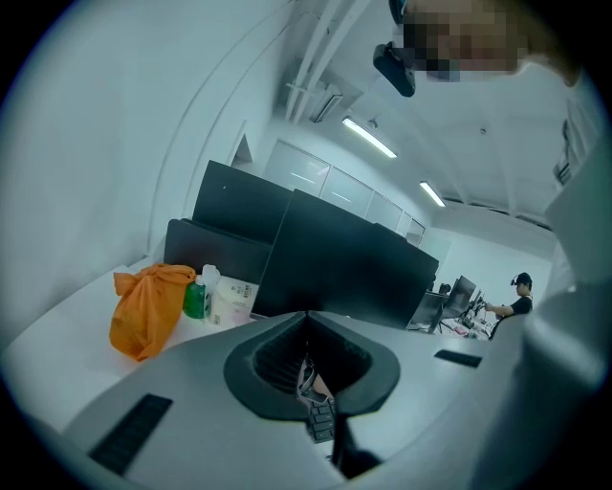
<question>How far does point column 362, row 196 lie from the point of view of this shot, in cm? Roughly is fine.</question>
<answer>About 311 centimetres.</answer>
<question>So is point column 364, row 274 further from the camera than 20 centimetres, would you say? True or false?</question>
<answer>True.</answer>
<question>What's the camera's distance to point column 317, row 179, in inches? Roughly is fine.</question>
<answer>Maybe 109 inches.</answer>
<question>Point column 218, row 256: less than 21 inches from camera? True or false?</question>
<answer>True.</answer>
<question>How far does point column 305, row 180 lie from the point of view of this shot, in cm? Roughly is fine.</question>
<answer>Looks like 272 centimetres.</answer>
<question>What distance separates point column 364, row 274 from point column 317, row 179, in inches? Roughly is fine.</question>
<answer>roughly 109 inches</answer>
